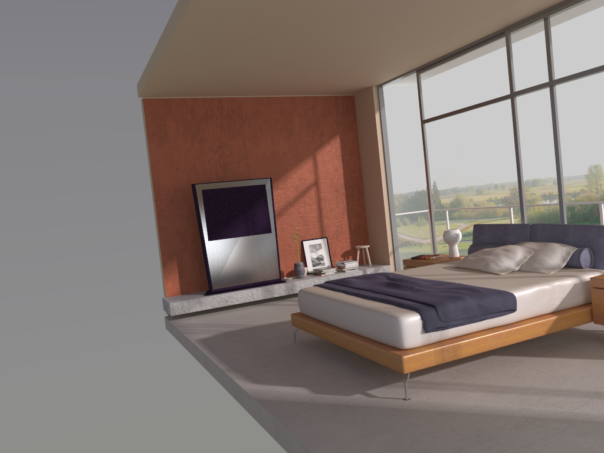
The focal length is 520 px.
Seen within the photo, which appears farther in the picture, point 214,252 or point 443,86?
point 443,86

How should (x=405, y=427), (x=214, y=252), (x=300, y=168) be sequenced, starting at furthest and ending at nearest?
(x=300, y=168) > (x=214, y=252) > (x=405, y=427)

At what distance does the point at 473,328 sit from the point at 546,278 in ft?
3.24

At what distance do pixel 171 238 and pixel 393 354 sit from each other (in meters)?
4.74

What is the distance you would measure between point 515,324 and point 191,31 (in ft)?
12.7

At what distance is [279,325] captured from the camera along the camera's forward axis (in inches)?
247

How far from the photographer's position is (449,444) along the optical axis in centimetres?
292

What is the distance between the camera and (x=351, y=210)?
8.85 m

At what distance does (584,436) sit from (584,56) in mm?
23947

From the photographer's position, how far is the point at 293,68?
6.72 meters

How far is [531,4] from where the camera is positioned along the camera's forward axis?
5236 millimetres

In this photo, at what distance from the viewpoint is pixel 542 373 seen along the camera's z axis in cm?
383

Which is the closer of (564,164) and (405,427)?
(405,427)

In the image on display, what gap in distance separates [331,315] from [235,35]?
292 centimetres

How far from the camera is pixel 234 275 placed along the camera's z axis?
751cm

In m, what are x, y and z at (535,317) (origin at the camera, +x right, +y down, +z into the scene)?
(1.90, 0.73, 4.24)

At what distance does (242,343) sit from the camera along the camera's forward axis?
560cm

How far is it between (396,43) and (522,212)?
8.00 ft

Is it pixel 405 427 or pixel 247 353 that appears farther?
pixel 247 353

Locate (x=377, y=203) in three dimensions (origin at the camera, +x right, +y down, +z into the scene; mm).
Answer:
(1240, -374, 8622)

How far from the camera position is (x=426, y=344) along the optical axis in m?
3.76

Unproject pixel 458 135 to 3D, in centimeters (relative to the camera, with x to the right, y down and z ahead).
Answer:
(723, -421, 2414)

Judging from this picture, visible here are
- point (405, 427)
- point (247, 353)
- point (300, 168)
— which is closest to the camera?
point (405, 427)
